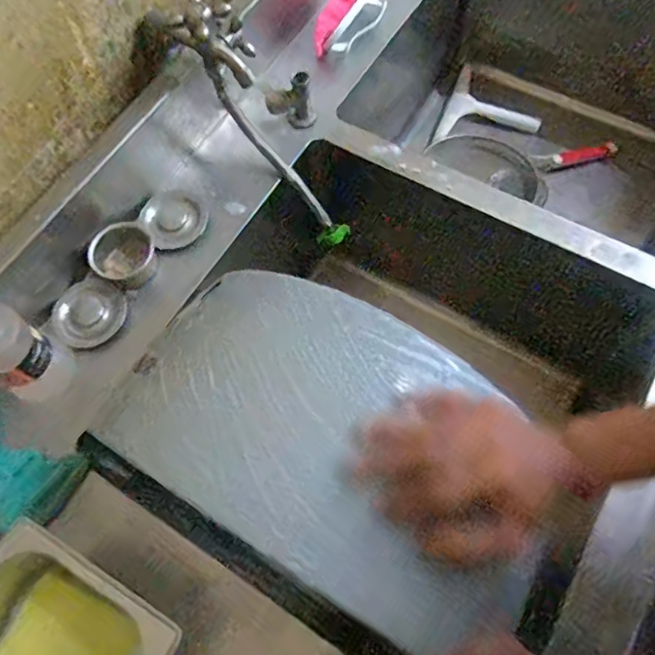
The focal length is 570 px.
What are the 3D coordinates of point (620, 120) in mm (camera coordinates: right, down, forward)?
(567, -400, 1085)

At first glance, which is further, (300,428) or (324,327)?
(324,327)

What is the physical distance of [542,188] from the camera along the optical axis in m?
1.072

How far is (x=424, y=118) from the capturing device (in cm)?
111.7

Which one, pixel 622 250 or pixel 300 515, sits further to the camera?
pixel 622 250

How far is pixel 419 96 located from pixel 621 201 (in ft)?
1.434

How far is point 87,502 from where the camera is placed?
0.585m

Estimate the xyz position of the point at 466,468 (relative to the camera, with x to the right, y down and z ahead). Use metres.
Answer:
(0.101, 0.102, 0.419)

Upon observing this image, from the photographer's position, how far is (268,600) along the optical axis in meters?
0.550

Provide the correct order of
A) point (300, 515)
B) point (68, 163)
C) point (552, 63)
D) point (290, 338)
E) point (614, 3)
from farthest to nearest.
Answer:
point (552, 63) → point (614, 3) → point (68, 163) → point (290, 338) → point (300, 515)

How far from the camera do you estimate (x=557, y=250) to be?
27.34 inches

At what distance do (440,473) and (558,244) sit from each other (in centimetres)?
38.5

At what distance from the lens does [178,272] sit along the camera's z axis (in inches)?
27.10

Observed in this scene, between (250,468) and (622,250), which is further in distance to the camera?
(622,250)

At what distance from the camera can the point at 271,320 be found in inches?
19.19

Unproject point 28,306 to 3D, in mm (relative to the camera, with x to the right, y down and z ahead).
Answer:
(-336, -23, 629)

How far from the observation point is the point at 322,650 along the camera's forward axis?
536mm

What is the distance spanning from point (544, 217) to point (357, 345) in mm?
356

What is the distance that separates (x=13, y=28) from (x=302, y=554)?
1.721 feet

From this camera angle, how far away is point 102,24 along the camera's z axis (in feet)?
1.931

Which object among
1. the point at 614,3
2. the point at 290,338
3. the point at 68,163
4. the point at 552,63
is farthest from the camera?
the point at 552,63

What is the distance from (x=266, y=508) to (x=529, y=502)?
189 mm

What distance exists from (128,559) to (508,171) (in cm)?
91.8
